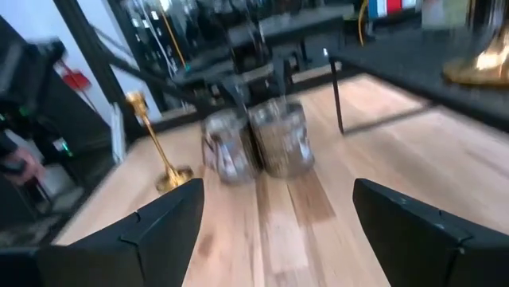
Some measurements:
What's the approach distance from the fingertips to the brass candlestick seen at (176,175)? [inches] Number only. 11.8
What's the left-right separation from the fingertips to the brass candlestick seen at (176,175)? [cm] left: 15.7
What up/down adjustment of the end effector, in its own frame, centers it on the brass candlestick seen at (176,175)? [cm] down: 15.0
